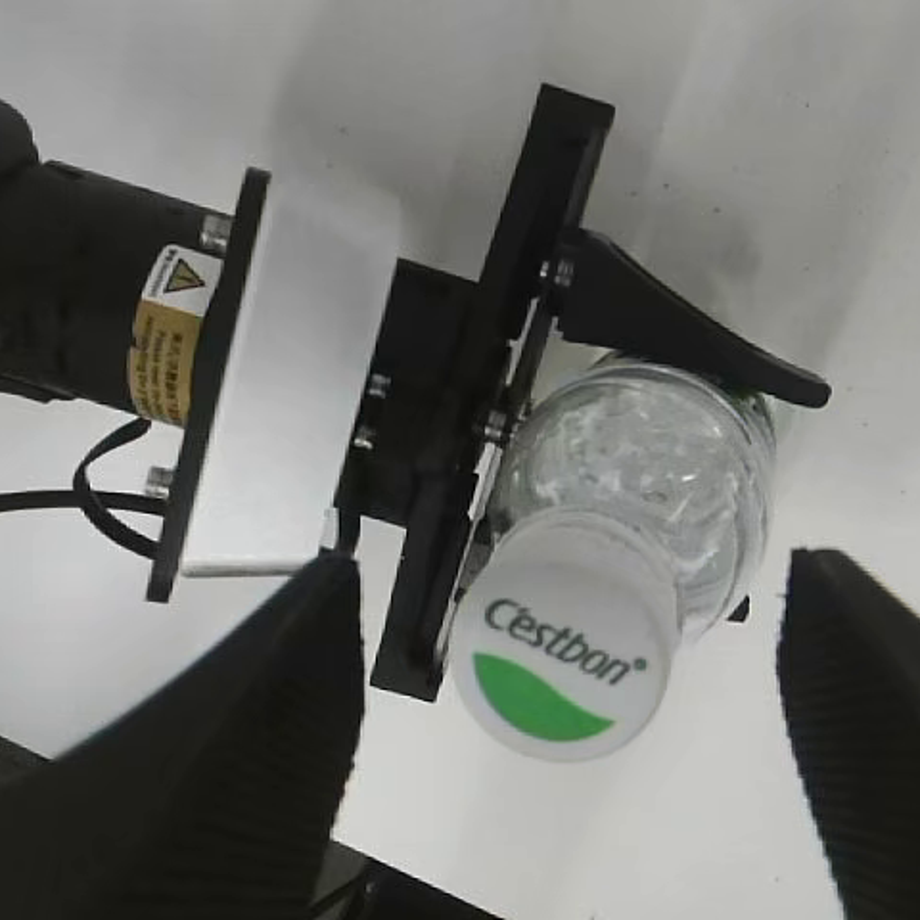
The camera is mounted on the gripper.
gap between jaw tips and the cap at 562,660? Approx. 0.6 cm
